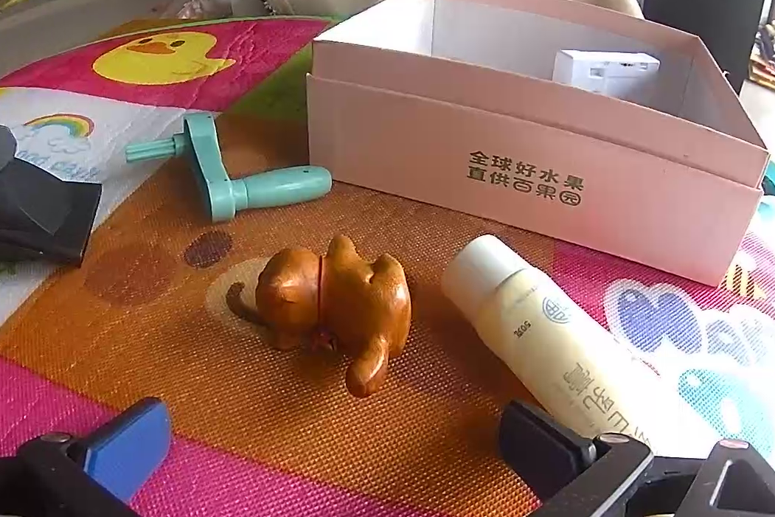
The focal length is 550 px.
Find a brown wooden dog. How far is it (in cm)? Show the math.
Pixel: (335, 293)
Edge pixels: (269, 261), (404, 345)
Apparent span = sqrt((404 - 269)**2 + (345 - 261)**2) = 159 px
Actual span ~ 4.9 cm
Depth = focal length * actual span / apparent span = 550 * 4.9 / 159 = 16.9 cm
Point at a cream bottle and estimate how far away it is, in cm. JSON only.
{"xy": [565, 356], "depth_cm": 15.1}
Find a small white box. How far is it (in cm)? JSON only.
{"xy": [626, 76], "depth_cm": 28.9}
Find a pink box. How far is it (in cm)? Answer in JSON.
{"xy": [433, 96], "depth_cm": 21.3}
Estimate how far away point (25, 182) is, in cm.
19.3
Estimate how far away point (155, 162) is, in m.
0.279
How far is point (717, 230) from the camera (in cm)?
18.7
